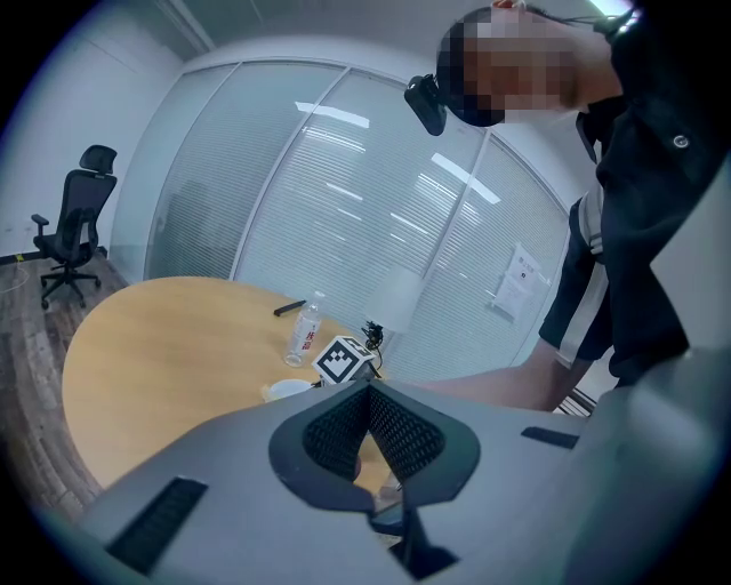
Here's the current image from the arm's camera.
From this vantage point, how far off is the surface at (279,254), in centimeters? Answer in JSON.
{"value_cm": 94.0}

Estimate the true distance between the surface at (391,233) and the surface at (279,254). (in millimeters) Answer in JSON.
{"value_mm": 663}

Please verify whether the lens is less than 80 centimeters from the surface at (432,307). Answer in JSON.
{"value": false}

